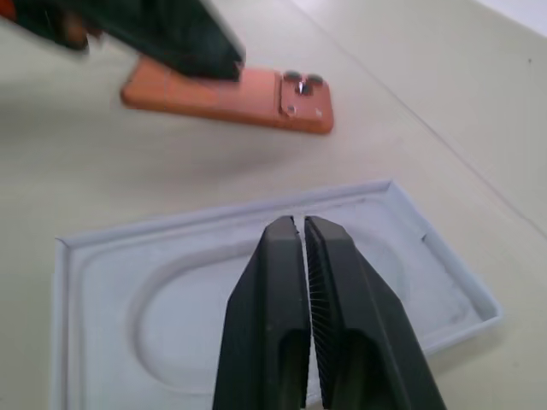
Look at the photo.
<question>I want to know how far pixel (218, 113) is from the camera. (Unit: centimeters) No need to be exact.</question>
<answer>About 24 centimeters.</answer>
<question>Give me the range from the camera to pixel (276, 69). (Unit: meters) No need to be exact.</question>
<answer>About 0.33 meters.</answer>
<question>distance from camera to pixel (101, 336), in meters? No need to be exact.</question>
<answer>About 0.13 meters.</answer>
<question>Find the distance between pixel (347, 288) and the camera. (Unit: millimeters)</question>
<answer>About 65 millimeters.</answer>
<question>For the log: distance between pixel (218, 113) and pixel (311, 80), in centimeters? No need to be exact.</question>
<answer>About 9 centimeters.</answer>
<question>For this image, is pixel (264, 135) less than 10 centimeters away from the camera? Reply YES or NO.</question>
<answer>NO.</answer>
